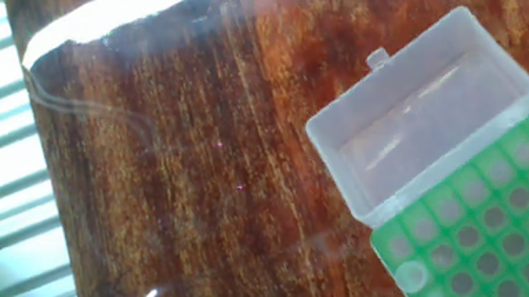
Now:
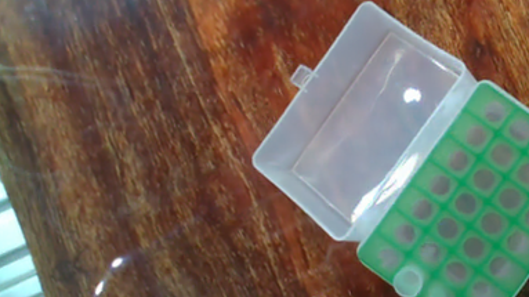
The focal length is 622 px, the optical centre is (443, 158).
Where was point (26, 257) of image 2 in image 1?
[68, 277]
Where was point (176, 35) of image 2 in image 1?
[241, 65]
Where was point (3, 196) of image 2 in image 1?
[54, 214]
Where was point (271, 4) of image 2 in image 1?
[337, 40]
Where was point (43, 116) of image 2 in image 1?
[103, 137]
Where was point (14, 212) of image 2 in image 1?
[63, 230]
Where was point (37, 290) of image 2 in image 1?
out of view
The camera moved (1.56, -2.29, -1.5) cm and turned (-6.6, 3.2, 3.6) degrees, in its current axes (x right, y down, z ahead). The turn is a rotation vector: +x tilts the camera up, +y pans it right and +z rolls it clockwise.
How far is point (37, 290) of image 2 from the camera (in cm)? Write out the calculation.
Same point in image 1: out of view, so can't triangulate
Depth ≈ 49.2 cm
